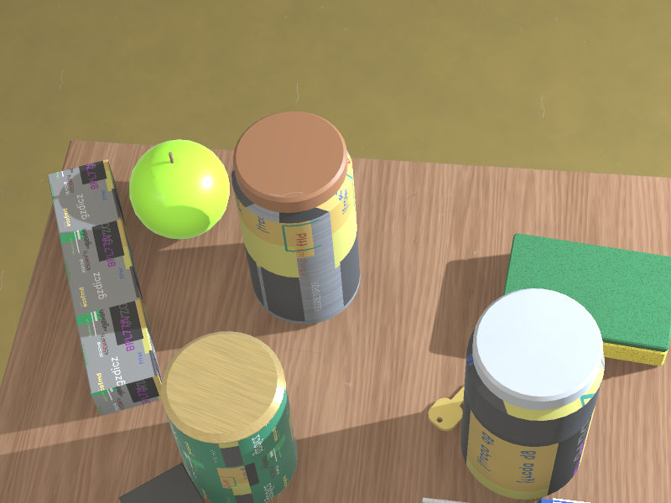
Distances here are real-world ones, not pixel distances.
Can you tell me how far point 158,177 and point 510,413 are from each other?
1.043 ft

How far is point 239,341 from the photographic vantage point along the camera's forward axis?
786 millimetres

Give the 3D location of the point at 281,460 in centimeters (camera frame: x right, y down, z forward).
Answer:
(-3.4, 13.0, 81.4)

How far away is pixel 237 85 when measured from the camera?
2.051 metres

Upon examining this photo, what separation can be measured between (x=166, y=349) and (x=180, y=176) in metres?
0.121

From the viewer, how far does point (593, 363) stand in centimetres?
73.0

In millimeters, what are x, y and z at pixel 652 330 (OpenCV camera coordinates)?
(211, 53, 870)

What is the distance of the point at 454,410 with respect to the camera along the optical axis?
0.871 metres

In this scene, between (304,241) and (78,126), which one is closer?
(304,241)

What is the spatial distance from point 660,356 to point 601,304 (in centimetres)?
5.2

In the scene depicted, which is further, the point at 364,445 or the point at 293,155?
the point at 364,445

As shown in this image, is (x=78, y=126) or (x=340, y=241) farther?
(x=78, y=126)

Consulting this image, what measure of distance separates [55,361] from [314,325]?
0.599 feet

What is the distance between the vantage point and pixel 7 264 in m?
1.889

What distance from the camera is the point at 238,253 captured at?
95.2 centimetres

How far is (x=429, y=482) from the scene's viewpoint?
848 millimetres

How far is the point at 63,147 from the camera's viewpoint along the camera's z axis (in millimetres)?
2001
